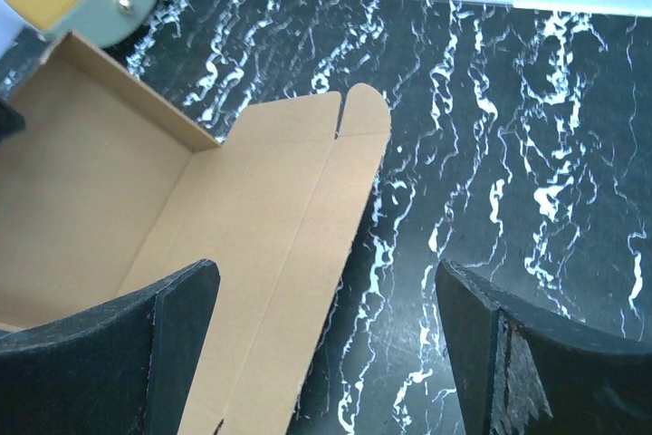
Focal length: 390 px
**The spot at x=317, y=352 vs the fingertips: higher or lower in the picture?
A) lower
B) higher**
A) lower

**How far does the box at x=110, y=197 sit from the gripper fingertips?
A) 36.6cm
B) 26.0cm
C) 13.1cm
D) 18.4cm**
A) 36.6cm

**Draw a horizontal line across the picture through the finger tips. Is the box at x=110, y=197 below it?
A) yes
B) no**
B) no

